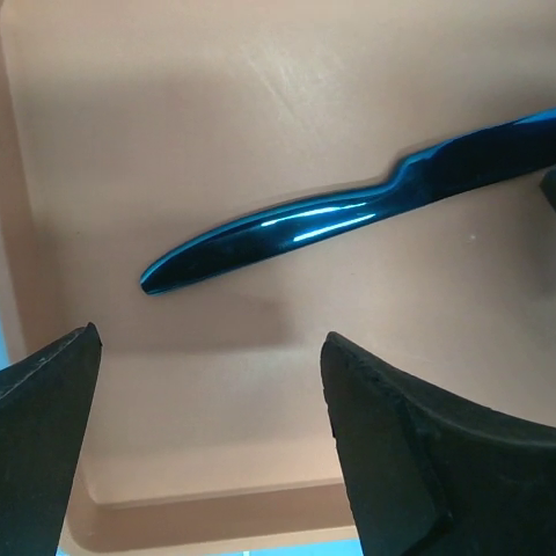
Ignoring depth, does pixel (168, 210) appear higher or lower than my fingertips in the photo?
higher

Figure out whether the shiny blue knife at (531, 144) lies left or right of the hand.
right

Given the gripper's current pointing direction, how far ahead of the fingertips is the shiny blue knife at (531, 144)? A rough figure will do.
roughly 2 in

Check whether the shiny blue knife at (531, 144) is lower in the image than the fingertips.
no

